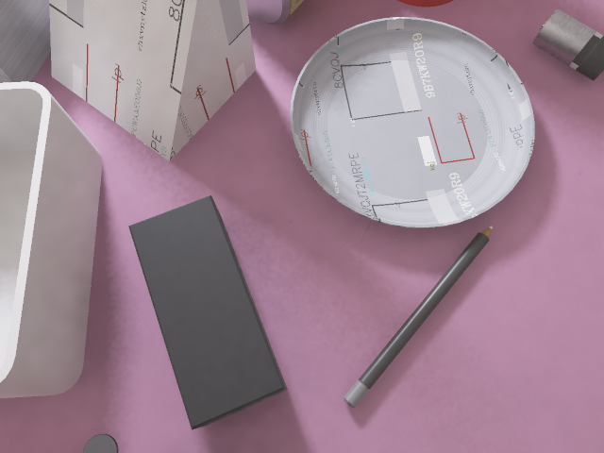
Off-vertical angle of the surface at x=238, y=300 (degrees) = 90
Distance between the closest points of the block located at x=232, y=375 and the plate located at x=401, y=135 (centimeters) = 6.0
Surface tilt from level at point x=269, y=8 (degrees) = 90
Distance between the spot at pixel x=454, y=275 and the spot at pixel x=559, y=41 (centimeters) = 18.4
